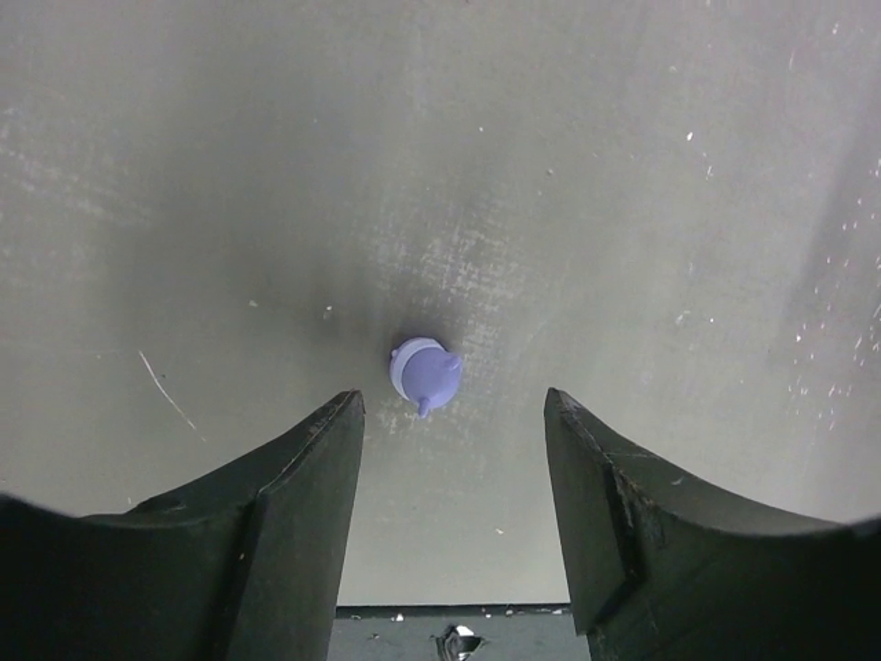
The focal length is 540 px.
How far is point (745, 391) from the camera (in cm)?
23.5
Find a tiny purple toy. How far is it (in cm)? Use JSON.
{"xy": [423, 371], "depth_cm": 15.6}
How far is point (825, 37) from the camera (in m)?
0.204
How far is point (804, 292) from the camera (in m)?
0.234
